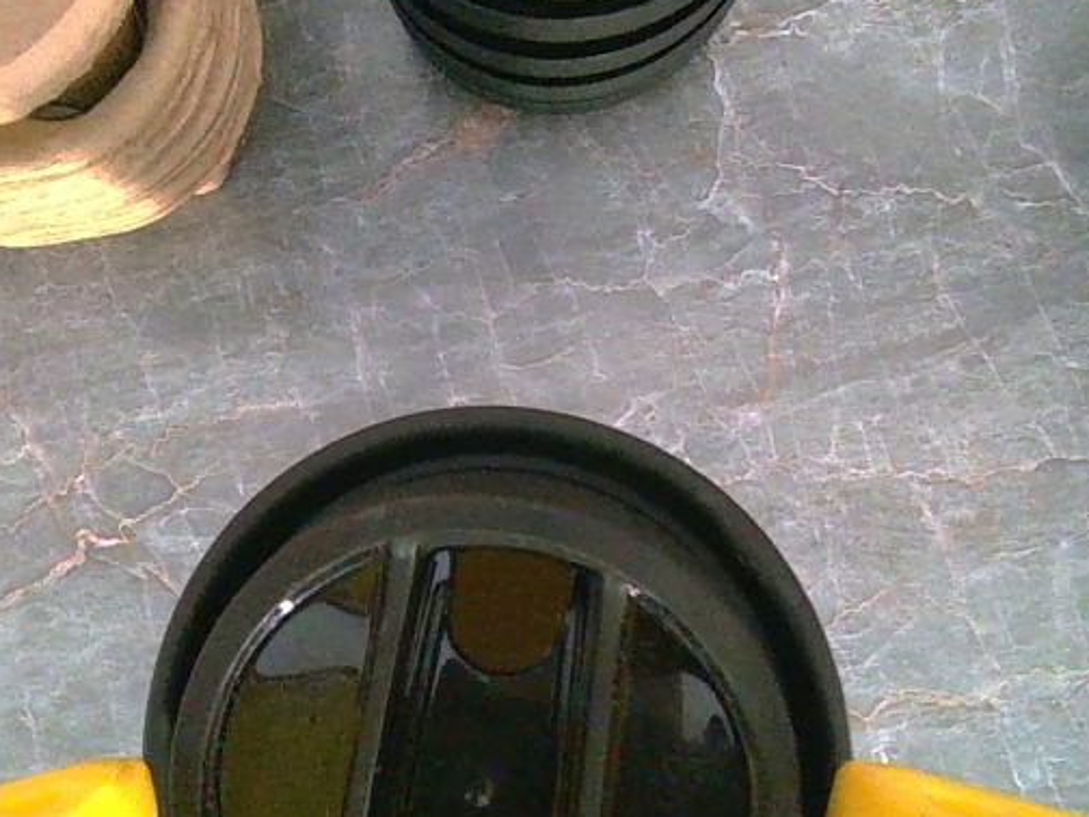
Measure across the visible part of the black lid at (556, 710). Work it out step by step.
Actual span ≈ 8.2 cm
Edges: (150, 710), (843, 710)
Apparent span = 843 - 150 = 693 px
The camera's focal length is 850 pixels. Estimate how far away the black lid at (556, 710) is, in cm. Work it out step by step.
Distance from the camera = focal length · actual span / apparent span = 850 · 8.2 / 693 = 10.1 cm
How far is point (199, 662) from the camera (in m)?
0.10
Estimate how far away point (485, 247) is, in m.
0.22
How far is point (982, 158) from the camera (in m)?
0.21
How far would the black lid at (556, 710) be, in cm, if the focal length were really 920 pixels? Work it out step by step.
Distance from the camera = focal length · actual span / apparent span = 920 · 8.2 / 693 = 10.9 cm
